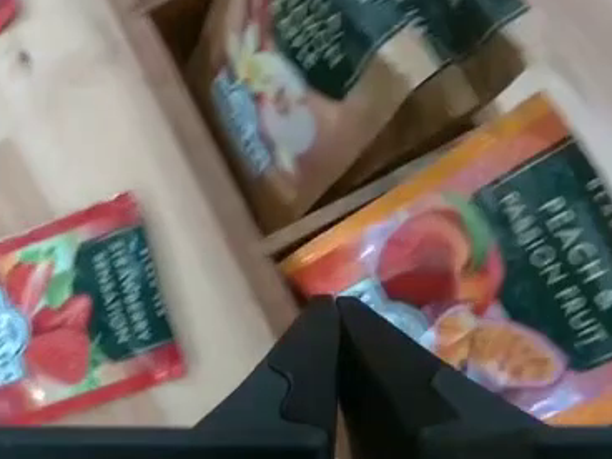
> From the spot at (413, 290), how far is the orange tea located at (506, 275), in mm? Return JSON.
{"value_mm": 21}
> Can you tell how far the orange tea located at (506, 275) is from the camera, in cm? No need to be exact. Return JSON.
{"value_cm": 12}
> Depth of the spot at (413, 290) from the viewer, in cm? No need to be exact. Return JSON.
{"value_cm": 13}
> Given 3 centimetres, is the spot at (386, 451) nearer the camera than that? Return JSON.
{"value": false}
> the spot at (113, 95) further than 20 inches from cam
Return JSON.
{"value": false}
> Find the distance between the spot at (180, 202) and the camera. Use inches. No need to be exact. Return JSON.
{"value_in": 7}
